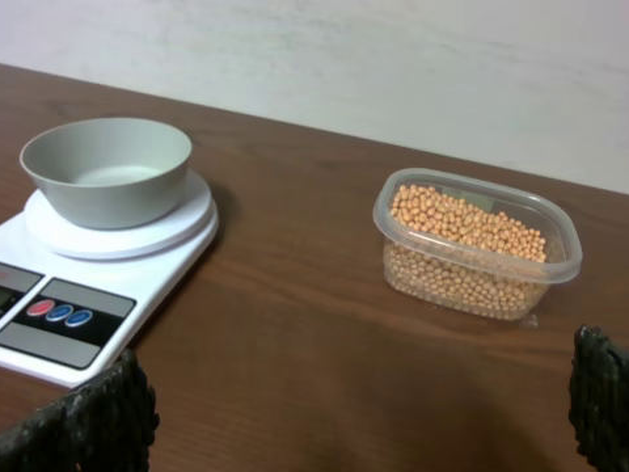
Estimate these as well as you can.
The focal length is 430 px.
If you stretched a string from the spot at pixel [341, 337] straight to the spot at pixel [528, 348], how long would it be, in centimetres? About 14.8 centimetres.
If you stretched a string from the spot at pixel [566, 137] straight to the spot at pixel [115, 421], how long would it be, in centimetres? About 61.2 centimetres.
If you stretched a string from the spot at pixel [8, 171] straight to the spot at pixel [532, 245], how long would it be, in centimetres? About 52.4 centimetres.
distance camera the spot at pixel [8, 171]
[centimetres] About 46.5 centimetres.
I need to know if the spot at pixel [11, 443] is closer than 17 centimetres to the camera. Yes.
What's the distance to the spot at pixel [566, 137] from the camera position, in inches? About 21.3 inches.
